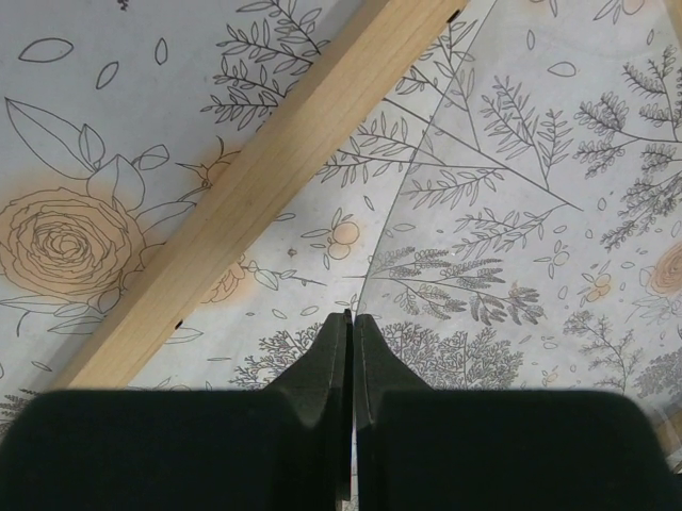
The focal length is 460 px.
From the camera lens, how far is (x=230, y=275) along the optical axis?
0.165 m

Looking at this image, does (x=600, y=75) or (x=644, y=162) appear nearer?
(x=600, y=75)

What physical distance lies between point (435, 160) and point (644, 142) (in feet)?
0.303

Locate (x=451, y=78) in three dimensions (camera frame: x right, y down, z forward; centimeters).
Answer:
(3.5, -5.6, 14.4)

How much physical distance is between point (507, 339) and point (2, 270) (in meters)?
0.211

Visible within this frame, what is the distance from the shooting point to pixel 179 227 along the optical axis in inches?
5.90

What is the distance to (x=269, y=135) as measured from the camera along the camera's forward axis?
13.0 cm

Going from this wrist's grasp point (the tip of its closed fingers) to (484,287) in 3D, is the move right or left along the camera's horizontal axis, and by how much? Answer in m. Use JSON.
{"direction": "right", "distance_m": 0.060}

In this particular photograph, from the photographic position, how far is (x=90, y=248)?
0.481 feet

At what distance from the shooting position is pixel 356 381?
0.294ft

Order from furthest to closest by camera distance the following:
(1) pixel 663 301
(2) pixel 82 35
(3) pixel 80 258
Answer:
(1) pixel 663 301 > (3) pixel 80 258 > (2) pixel 82 35

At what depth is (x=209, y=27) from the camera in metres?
0.120

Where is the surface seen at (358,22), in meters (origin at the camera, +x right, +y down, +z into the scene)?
(0.005, -0.062, 0.123)

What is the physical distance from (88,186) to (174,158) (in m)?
0.026

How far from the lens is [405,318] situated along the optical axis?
201mm

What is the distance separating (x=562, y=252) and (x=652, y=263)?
6.3 centimetres

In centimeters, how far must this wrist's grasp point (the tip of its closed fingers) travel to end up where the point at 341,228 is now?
3.5

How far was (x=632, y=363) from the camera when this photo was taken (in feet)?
0.916

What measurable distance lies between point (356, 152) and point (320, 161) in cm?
2.2

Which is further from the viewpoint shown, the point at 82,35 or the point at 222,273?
the point at 222,273

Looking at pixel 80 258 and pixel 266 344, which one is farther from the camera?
pixel 266 344

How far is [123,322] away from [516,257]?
15.6 cm

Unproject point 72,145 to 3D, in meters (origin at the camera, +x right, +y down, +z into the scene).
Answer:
(-0.073, -0.030, 0.128)

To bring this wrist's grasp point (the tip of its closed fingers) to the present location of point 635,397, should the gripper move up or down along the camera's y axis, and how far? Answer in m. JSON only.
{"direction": "down", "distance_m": 0.079}

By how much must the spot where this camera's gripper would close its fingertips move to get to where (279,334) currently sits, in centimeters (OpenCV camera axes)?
(-2.9, 1.2, 3.9)

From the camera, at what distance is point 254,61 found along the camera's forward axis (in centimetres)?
12.7

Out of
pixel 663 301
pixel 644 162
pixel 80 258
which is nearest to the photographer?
pixel 80 258
